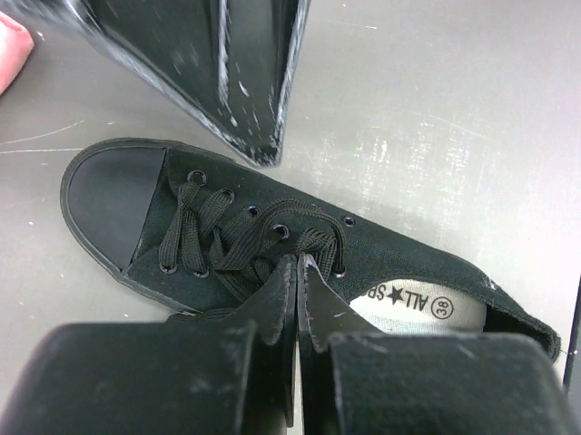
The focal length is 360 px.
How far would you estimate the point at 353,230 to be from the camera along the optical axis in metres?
0.176

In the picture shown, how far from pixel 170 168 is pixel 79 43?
12.2 centimetres

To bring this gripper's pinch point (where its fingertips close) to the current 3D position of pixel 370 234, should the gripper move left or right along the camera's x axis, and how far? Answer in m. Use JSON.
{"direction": "right", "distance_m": 0.037}

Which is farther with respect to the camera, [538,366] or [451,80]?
[451,80]

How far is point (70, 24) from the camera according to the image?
8.9cm

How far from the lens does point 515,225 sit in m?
0.231

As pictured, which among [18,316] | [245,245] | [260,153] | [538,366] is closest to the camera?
[538,366]

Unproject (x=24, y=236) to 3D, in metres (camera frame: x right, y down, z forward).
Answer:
(-0.164, 0.012, 0.213)

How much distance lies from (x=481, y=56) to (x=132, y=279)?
25.8cm

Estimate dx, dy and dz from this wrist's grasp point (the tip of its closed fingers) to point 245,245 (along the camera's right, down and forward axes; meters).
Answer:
(-0.024, -0.006, 0.017)

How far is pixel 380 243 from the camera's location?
6.79 inches

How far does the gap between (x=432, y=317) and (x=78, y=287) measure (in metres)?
0.212

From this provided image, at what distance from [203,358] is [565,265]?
27.3 cm

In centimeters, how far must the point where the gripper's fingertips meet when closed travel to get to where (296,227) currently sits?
2.8

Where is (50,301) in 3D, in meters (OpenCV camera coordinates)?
(-0.148, 0.050, 0.212)

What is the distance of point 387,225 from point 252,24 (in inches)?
5.93

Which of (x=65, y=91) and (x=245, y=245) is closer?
(x=245, y=245)

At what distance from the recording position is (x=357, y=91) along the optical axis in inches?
9.04

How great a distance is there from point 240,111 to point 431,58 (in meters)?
0.166

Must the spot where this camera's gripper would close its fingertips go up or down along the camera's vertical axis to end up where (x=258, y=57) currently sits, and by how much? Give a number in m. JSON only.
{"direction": "up", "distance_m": 0.073}

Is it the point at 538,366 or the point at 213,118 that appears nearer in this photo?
the point at 538,366

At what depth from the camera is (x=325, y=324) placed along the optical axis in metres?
0.077

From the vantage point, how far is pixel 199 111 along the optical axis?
4.87 inches

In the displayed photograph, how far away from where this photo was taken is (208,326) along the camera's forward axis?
0.114ft

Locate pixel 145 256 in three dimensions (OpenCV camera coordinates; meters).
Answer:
(-0.074, 0.019, 0.176)

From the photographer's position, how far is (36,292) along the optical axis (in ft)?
0.694

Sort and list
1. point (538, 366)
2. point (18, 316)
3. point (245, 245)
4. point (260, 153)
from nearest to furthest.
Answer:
point (538, 366), point (260, 153), point (245, 245), point (18, 316)
